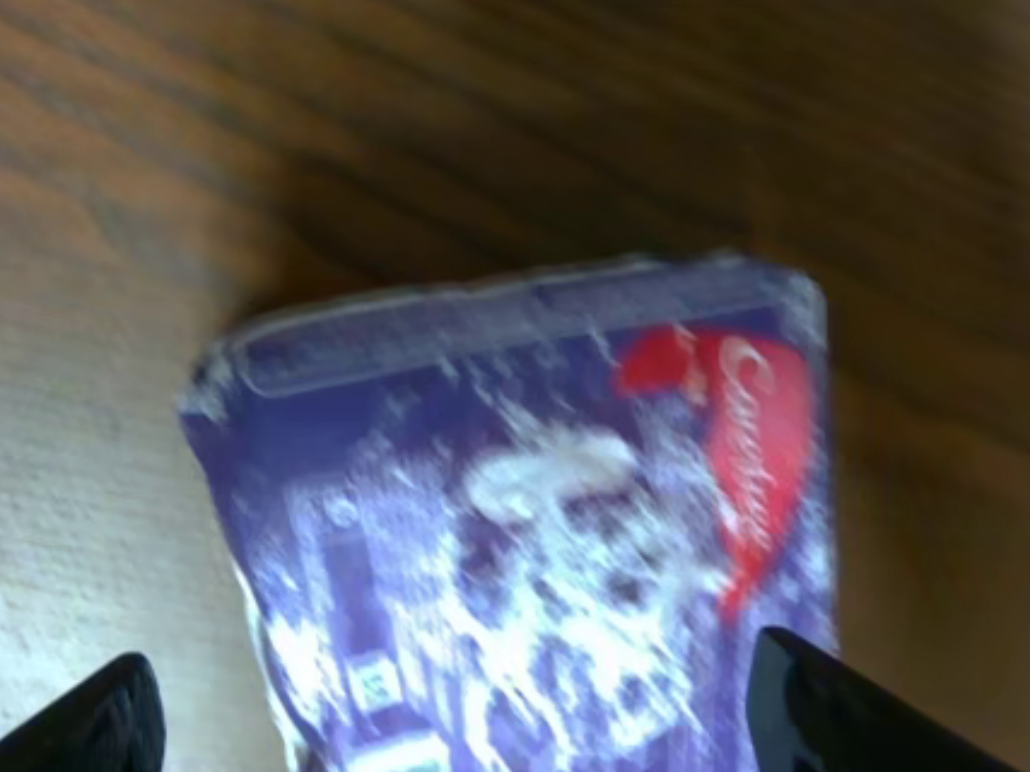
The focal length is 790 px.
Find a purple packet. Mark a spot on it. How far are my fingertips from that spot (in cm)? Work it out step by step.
Where the fingertips would meet: at (432, 711), depth ≈ 9.5 cm
Purple packet: at (515, 459), depth ≈ 13.6 cm
Forward = object depth − fingertip depth = 13.6 − 9.5 = 4.1 cm
Right of the fingertips ≈ 1.4 cm
Down from the fingertips ≈ -2.9 cm
Straight-line distance = √(forward² + right² + down²) = √(4.1² + 1.4² + (-2.9)²) = 5.2 cm
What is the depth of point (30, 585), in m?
0.178
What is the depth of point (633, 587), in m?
0.145
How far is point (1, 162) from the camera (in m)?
0.161
